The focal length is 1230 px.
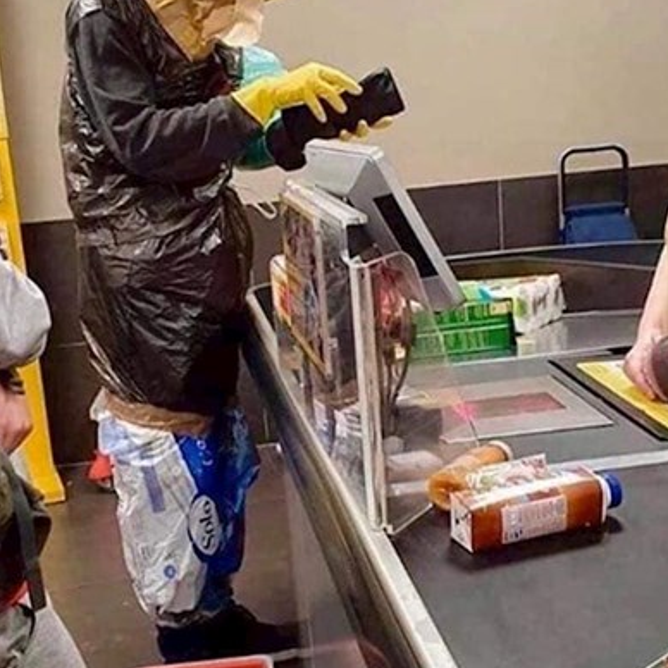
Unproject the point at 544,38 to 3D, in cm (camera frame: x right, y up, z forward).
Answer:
(78, 108, 449)

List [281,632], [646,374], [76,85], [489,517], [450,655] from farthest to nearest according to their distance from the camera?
1. [281,632]
2. [76,85]
3. [646,374]
4. [489,517]
5. [450,655]

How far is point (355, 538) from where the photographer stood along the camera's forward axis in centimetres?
143

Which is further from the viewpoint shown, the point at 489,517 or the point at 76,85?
the point at 76,85

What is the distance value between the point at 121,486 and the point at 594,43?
2.68 meters

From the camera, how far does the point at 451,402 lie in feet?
5.29

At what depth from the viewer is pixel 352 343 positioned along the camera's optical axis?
1514 millimetres

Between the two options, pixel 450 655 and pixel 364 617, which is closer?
pixel 450 655

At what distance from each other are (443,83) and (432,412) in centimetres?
311

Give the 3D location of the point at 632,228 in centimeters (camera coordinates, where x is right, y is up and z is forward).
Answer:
(111, 39, 454)

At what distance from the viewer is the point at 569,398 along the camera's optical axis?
1.95m

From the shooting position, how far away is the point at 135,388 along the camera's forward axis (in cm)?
270

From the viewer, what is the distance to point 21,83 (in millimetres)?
4340

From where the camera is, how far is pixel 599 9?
4.49m

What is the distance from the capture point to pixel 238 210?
109 inches

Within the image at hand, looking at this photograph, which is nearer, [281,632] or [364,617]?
[364,617]

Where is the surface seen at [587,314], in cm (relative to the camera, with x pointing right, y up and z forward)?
(57, 4, 272)

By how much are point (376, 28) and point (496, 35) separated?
446mm

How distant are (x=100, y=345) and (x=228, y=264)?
0.35 meters

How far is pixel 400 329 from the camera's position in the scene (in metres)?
1.49

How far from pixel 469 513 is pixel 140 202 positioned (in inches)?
58.3

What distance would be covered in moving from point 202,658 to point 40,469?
1679mm

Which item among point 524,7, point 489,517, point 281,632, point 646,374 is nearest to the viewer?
point 489,517
